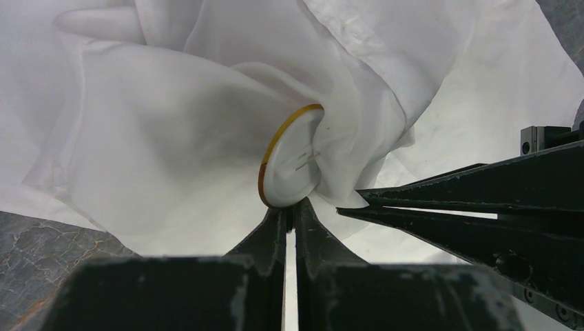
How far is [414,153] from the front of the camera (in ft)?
0.953

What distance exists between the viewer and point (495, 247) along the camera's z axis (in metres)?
0.095

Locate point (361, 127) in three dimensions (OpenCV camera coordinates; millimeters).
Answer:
(26, -16, 121)

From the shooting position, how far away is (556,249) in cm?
8.2

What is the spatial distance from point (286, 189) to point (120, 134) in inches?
3.67

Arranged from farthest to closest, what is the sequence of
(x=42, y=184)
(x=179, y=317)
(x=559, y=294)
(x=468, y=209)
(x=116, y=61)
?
(x=42, y=184)
(x=116, y=61)
(x=468, y=209)
(x=559, y=294)
(x=179, y=317)

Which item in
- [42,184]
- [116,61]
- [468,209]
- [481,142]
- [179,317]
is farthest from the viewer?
[481,142]

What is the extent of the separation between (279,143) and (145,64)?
78mm

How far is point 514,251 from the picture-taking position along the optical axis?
91 mm

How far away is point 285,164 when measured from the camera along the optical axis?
0.105m

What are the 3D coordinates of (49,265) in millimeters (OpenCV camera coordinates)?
(-165, 66, 197)

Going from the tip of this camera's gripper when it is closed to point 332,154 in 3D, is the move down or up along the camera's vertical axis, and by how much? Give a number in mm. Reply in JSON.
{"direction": "up", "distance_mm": 23}

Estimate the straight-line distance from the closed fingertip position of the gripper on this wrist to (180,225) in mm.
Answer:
86

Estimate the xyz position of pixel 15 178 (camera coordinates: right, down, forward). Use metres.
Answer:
(-0.172, 0.008, 0.181)

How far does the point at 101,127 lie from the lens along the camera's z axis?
0.469ft

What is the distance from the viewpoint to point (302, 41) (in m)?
0.132

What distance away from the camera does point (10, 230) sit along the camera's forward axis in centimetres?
18.5

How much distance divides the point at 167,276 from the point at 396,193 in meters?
0.109

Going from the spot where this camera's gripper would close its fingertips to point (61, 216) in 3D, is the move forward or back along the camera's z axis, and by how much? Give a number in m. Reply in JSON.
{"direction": "forward", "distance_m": 0.044}

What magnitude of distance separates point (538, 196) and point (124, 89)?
164 millimetres

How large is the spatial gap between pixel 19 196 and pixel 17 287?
0.201 feet

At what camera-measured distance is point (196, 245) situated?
8.17 inches

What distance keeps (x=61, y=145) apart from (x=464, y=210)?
188 millimetres

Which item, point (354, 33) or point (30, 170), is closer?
point (354, 33)

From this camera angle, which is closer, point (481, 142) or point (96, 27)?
point (96, 27)

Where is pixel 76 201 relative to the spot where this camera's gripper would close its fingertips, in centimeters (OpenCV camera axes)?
(-11.1, -0.1, 0.1)
